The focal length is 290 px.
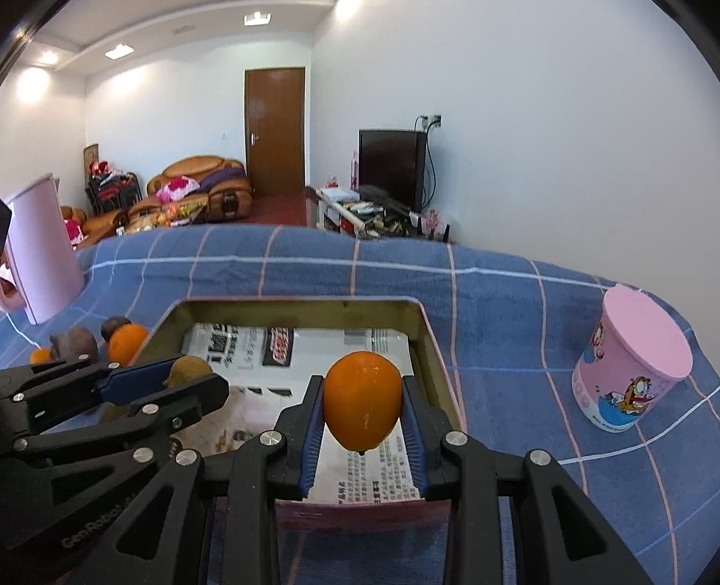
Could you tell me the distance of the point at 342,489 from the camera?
0.421 ft

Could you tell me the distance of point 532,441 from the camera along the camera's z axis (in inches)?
5.89

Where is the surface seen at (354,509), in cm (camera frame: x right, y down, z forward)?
(-0.2, 8.2, 8.5)

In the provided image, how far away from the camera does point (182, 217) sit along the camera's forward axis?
1726 mm

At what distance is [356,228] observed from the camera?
1.647m

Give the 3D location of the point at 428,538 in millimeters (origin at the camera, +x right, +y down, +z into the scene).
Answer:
(36, 126, 103)

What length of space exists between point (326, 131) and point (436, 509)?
3600 millimetres

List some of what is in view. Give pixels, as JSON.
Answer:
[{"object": "pink cup", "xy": [630, 362]}, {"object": "pink kettle", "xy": [42, 255]}]

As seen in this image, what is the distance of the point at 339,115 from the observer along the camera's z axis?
2.569 meters

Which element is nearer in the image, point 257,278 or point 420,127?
point 257,278

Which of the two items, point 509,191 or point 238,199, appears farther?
point 238,199

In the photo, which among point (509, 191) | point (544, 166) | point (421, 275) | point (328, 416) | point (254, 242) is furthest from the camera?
point (509, 191)

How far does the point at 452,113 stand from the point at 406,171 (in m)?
0.423

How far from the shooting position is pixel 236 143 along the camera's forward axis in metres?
3.432

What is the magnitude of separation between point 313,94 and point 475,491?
4.388m

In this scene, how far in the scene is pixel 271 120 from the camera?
3.466m

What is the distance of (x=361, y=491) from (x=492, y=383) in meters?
0.133

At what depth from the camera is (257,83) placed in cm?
310.1
